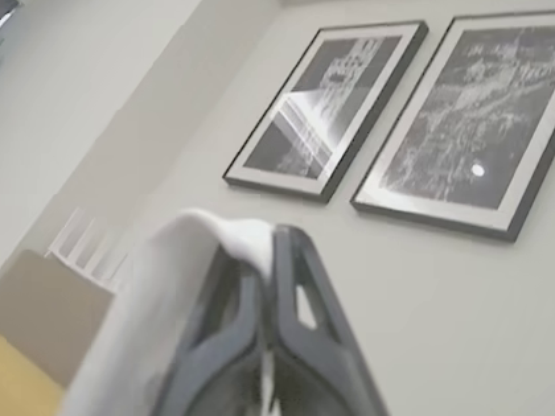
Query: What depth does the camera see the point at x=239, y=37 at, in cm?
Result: roughly 227cm
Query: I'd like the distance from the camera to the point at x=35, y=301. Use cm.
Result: roughly 165cm
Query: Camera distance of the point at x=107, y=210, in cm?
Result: roughly 202cm
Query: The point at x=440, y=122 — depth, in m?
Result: roughly 1.53m
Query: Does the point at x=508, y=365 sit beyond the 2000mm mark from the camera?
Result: no
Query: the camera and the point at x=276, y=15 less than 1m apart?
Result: no
